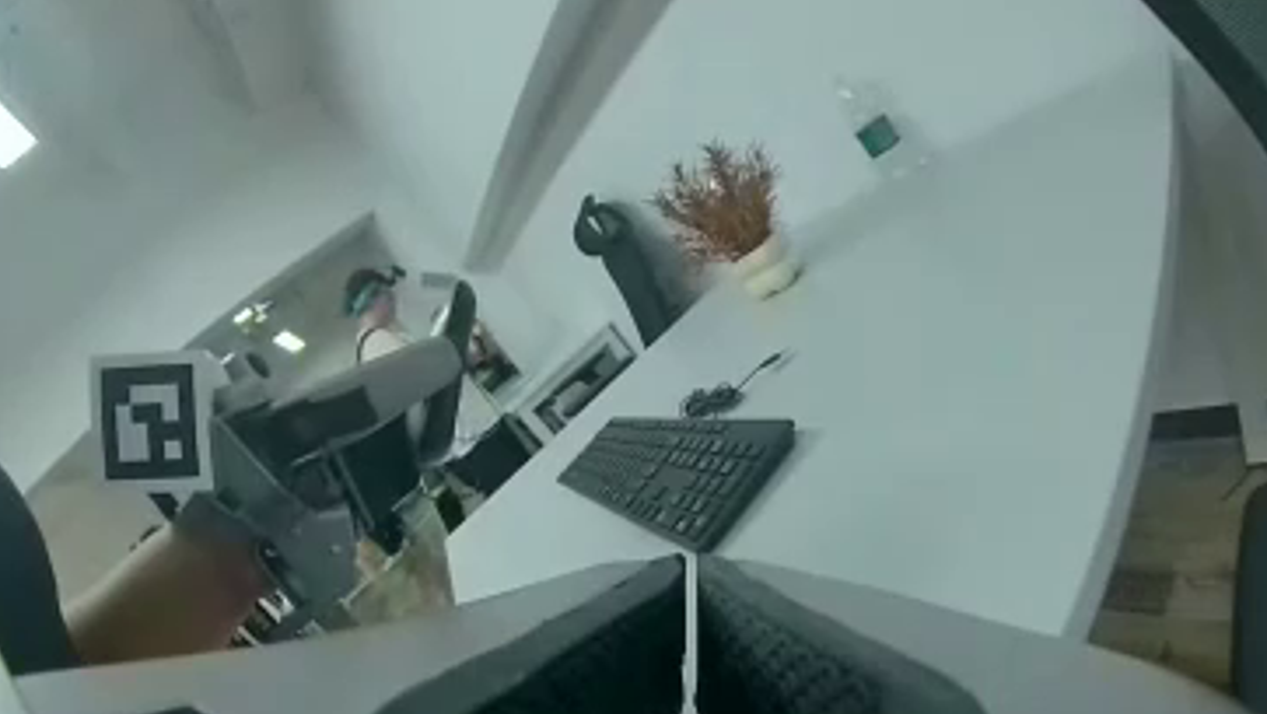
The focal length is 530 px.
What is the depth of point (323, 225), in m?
2.767
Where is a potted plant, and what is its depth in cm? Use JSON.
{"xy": [715, 204], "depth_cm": 79.9}
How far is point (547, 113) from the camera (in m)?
1.630
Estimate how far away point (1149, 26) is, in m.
0.535
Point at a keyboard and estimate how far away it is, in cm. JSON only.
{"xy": [684, 477], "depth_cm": 45.4}
